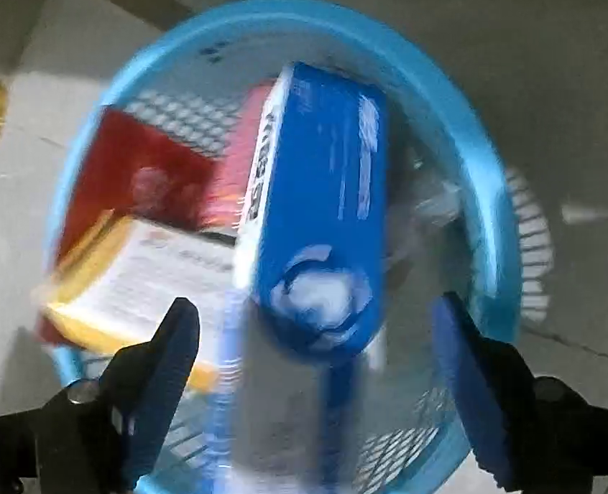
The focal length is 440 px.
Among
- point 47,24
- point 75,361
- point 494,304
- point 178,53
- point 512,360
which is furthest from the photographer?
point 47,24

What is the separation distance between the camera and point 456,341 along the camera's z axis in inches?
3.84

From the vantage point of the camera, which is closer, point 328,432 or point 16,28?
point 328,432

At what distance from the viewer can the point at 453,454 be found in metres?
0.129

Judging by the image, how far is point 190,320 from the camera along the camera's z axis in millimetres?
114

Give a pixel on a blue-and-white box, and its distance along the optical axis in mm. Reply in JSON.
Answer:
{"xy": [325, 182], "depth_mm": 154}

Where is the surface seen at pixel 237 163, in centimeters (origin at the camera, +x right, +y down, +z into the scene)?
(-3.2, -4.0, 21.0)

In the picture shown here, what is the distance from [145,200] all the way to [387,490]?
199mm

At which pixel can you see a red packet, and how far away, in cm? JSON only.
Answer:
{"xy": [145, 167], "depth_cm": 24.9}

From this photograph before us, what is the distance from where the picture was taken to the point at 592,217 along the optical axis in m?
0.281

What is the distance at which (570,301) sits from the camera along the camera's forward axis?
0.287 m

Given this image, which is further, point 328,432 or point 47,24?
point 47,24

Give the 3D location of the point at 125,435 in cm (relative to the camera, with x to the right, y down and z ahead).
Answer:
(-3.3, 3.6, 7.2)

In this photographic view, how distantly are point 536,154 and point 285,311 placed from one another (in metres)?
0.264

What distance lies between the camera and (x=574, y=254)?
0.287 m

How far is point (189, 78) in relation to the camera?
22.2 cm

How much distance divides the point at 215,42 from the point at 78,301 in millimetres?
137

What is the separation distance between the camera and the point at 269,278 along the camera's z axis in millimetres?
139

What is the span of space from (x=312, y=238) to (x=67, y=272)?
12.3cm
